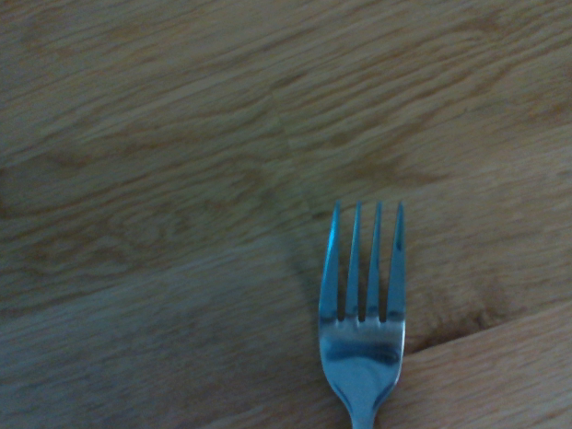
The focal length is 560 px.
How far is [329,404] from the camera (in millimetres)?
175

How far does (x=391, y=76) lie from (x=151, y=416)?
0.136 meters

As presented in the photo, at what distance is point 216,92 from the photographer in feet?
0.635

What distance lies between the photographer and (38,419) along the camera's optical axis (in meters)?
0.176

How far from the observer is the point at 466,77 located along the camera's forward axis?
7.57 inches

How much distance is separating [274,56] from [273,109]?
0.019 m

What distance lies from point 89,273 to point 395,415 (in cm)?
10.7

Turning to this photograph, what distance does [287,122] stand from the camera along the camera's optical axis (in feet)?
0.627

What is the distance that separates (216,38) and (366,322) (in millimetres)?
110

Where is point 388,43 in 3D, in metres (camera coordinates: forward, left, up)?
(0.195, -0.036, 0.060)

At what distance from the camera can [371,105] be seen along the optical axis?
7.53 inches

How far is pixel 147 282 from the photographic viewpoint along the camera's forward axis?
0.599ft

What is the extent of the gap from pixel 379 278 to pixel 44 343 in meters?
0.109

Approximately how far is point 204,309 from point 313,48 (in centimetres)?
9.7

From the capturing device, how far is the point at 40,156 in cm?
19.1

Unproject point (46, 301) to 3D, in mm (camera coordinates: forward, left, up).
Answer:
(182, 77, -28)

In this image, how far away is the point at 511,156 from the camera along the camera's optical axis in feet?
0.614

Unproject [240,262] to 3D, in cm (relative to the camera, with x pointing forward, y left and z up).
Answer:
(18.3, 1.5, -1.6)
